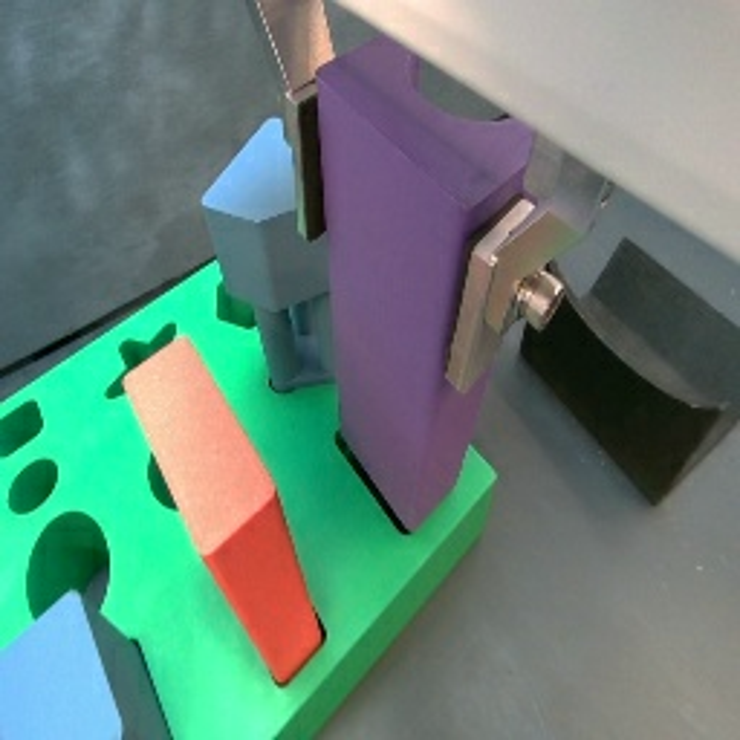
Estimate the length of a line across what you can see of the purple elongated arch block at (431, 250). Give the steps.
Physical size ~ 14.5 cm
Edges: (423, 100), (445, 492)
Size in pixels = sqrt((445 - 423)**2 + (492 - 100)**2) = 393 px
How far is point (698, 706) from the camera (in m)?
0.225
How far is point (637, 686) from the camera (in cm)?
23.1
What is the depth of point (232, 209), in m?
0.197
